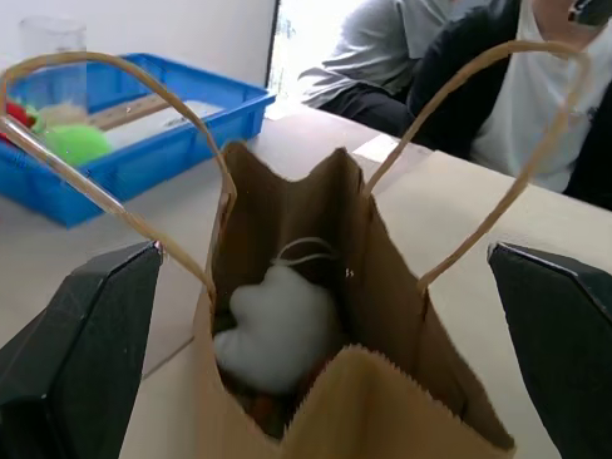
Point x=116, y=401 is at a depth of 3 inches.
The white plush toy at pixel x=281, y=329 sits 11 inches from the camera.
Point x=153, y=272 sits 4 inches from the camera.
